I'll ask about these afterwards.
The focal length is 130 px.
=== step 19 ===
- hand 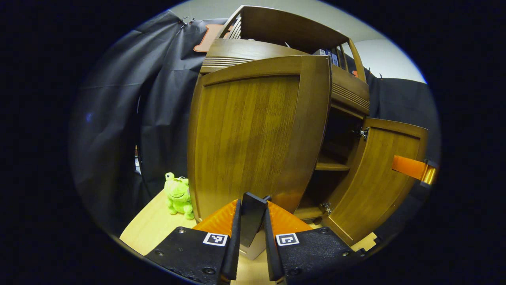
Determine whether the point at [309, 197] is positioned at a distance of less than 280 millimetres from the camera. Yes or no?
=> No
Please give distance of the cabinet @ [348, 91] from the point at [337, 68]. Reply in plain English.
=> Looks like 80 millimetres.
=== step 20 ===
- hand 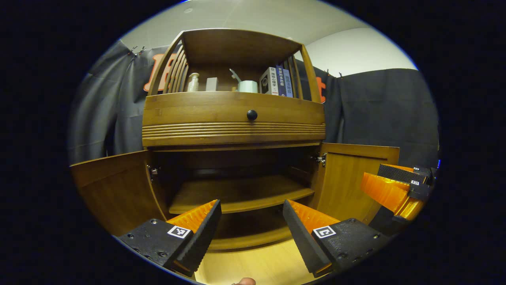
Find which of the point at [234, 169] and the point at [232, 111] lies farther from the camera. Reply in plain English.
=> That would be the point at [234, 169].
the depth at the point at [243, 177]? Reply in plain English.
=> Depth: 631 millimetres.
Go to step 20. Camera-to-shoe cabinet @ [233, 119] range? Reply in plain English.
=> The shoe cabinet @ [233, 119] sits about 266 millimetres away.
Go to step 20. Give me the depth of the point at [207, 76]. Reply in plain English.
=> I'd estimate 574 millimetres.
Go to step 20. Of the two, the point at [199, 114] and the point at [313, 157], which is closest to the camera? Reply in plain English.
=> The point at [199, 114] is closer.
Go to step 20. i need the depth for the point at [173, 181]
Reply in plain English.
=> About 394 millimetres.
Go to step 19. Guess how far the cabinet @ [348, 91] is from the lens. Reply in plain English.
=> Around 251 millimetres.
